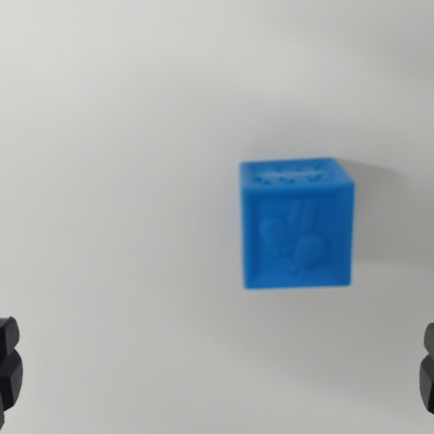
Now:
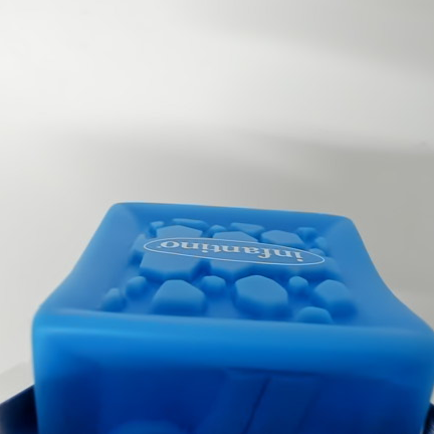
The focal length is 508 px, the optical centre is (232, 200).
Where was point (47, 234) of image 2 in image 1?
out of view
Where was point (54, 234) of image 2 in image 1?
out of view
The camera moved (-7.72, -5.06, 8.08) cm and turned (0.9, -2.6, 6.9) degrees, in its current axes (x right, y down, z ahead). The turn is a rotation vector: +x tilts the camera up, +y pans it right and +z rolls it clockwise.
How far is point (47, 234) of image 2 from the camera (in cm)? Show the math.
Same point in image 1: out of view, so can't triangulate
Depth ≈ 20.5 cm
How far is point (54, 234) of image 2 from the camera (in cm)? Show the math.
Same point in image 1: out of view, so can't triangulate
Depth ≈ 20.5 cm
